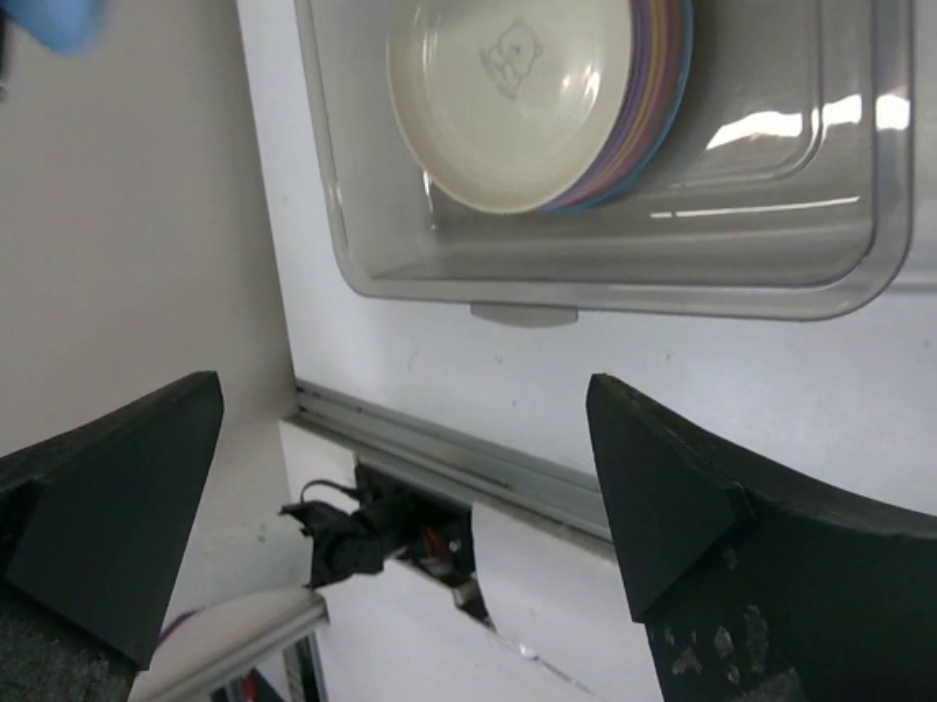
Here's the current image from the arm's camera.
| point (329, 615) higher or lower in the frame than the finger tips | lower |
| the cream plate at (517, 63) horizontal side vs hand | right |
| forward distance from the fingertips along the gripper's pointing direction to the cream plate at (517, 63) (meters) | 0.306 |
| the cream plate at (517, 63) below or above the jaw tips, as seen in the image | above |
